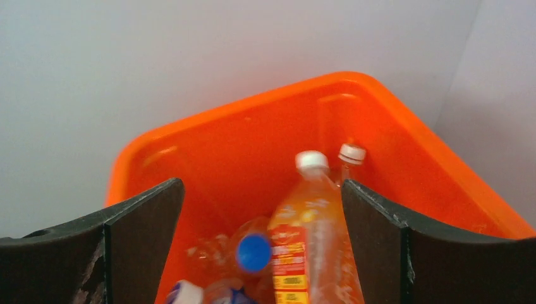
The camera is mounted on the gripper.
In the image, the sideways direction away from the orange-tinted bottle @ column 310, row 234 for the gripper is left.
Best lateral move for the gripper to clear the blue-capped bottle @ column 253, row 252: right.
